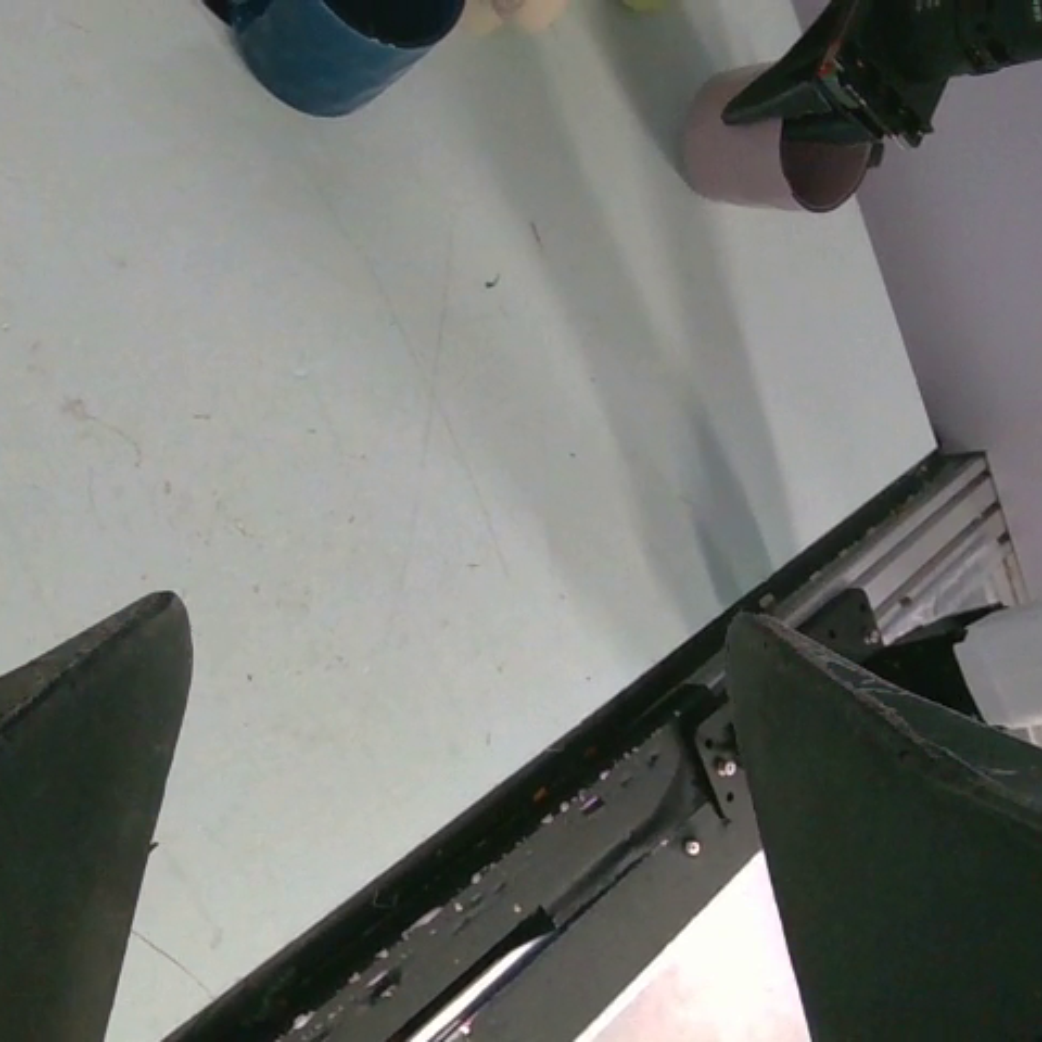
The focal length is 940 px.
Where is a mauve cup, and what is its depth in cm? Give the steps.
Position in the image: (747, 168)
Endpoints: (692, 100), (835, 207)
Apparent span = √((835 - 692)² + (207 - 100)²) = 179 px
Actual span ≈ 11.4 cm
Distance = focal length · actual span / apparent span = 940 · 11.4 / 179 = 59.9 cm
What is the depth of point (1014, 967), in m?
0.071
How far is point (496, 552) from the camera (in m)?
0.520
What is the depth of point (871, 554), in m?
0.697
